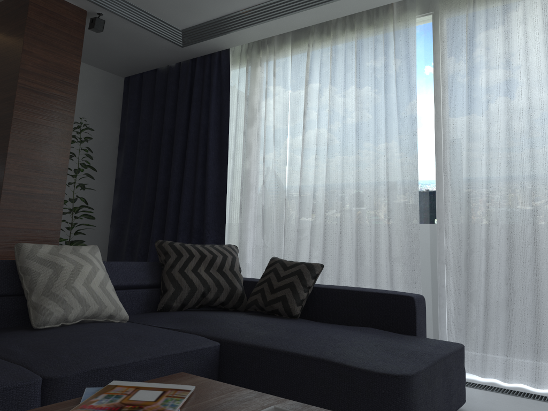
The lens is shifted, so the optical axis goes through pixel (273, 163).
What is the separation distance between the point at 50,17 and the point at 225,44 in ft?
4.81

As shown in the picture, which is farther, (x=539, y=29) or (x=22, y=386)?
(x=539, y=29)

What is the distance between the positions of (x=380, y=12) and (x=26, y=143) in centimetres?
281

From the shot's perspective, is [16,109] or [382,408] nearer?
[382,408]

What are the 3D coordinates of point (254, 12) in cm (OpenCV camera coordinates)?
(-15, -119, 374)

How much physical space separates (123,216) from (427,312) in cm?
320

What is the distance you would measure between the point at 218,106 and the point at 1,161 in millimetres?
1895

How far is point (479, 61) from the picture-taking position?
3159 mm

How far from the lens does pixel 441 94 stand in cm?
337

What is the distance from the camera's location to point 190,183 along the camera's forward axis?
447cm

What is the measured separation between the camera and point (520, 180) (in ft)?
9.44

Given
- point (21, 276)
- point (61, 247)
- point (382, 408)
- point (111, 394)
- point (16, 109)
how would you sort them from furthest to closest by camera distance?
1. point (16, 109)
2. point (61, 247)
3. point (21, 276)
4. point (382, 408)
5. point (111, 394)

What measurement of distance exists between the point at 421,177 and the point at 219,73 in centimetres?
219

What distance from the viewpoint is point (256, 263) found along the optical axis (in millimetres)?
3964

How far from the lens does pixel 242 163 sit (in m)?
4.18

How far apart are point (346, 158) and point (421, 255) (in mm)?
897

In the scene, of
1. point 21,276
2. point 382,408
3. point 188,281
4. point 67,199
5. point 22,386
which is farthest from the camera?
point 67,199

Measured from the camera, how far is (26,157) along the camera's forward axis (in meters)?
3.35

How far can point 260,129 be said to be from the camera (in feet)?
13.7

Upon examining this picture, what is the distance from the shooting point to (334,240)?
3600mm

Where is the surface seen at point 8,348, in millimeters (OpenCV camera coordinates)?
(-990, 690, 1766)

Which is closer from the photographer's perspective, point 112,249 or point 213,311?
point 213,311

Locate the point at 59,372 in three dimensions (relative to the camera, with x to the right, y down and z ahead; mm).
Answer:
(-698, 681, 1537)
